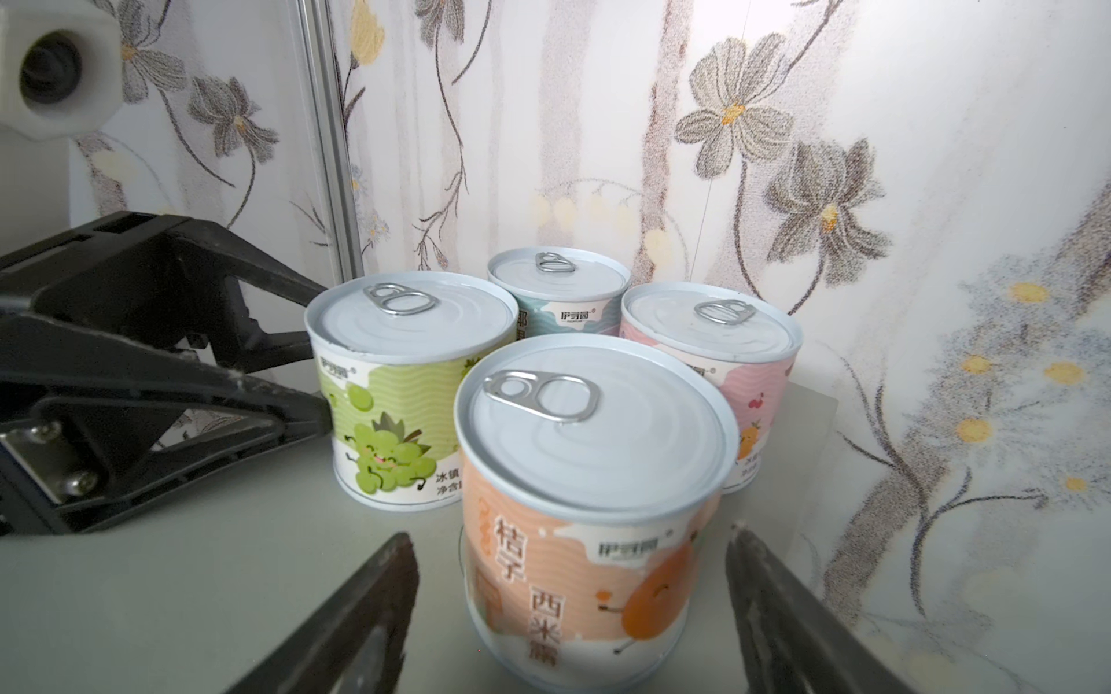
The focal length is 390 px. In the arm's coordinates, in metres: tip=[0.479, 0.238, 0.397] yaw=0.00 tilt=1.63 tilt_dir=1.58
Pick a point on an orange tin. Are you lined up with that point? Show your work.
Orange tin: at (595, 421)
Spot straight below the gripper: (566, 556)
Gap right in the picture ≈ 0.006 m
Gap up in the picture ≈ 0.021 m
Picture right, in the arm's axes = (cos(yaw), sin(yaw)) = (cos(0.00), sin(0.00)) = (1.000, 0.000)
Picture up, in the arm's axes = (-sin(yaw), cos(yaw)) = (0.000, 1.000)
Move = gap right * picture right + gap up * picture up = 0.006 * (1.000, 0.000) + 0.021 * (0.000, 1.000) = (0.006, 0.021) m
Goal = tip + move = (0.479, 0.238) + (0.006, 0.021) = (0.485, 0.259) m
Distance to move = sqrt(0.006^2 + 0.021^2) = 0.022 m
Lined up (within 0.02 m)? 0.022 >= 0.02, so no
